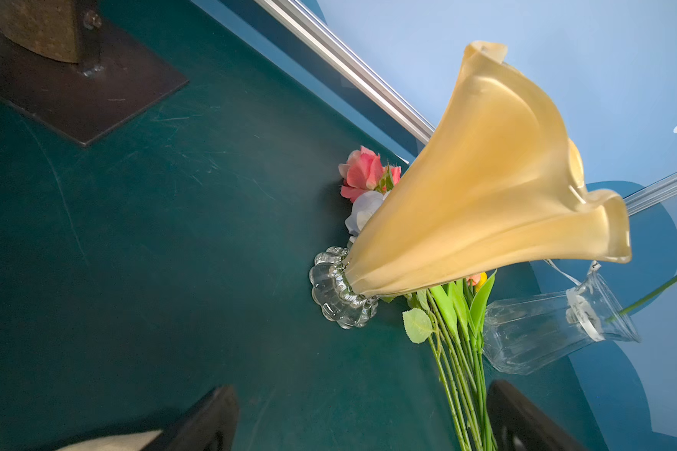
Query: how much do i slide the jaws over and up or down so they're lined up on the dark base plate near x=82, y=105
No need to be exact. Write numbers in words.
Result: left: twenty-two centimetres, up: eight centimetres
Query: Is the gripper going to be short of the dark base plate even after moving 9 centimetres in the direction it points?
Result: yes
